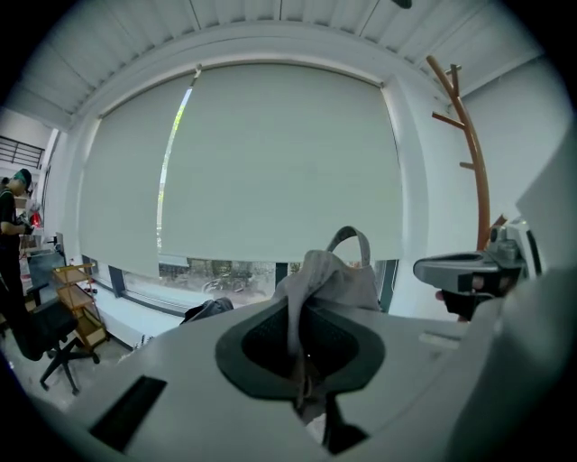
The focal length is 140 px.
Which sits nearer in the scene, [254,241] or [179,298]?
[254,241]

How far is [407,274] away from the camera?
2.700 ft

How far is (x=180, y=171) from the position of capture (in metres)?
0.72

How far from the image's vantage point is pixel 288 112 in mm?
771

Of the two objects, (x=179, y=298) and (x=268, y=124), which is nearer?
(x=268, y=124)

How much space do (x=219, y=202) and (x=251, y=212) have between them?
21.1cm

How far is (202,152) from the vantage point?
2.388 feet

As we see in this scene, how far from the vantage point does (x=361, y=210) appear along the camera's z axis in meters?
0.84

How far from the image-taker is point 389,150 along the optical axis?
86.6cm

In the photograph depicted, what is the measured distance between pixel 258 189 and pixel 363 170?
0.72m

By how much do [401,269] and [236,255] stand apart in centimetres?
120.8

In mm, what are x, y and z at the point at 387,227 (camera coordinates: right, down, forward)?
(694, -14, 867)

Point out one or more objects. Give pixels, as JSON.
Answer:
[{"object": "bag", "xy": [333, 277]}]

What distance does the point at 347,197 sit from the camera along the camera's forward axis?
32.52 inches

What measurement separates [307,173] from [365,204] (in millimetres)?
436

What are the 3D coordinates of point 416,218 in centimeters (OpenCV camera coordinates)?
(90.0, -7.9, 77.8)

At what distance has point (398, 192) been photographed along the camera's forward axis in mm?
880
